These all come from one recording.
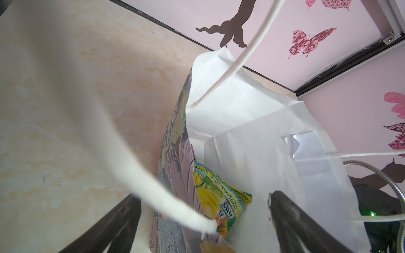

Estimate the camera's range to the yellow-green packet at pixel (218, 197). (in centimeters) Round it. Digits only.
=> 25
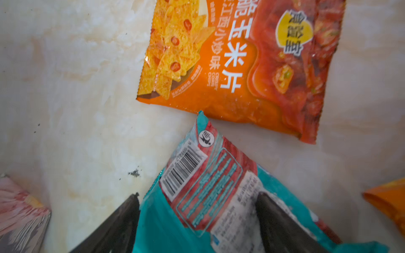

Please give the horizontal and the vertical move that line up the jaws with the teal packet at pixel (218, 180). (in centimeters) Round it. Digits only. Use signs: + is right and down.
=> (1, -2)
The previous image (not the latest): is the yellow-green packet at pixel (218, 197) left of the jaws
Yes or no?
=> no
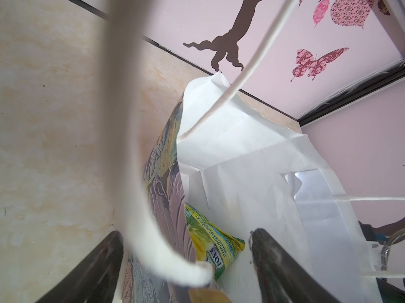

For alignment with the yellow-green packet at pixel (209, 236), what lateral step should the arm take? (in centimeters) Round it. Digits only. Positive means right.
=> 4
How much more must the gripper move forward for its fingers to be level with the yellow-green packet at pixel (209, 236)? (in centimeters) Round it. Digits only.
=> 11
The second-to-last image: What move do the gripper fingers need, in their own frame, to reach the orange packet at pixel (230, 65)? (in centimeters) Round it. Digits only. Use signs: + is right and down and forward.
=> (3, -7, 5)
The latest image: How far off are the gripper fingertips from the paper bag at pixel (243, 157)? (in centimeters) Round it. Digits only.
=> 19
